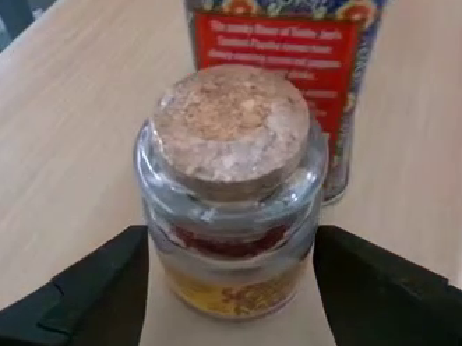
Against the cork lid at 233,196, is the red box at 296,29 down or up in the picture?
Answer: up
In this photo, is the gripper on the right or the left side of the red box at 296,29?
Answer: left
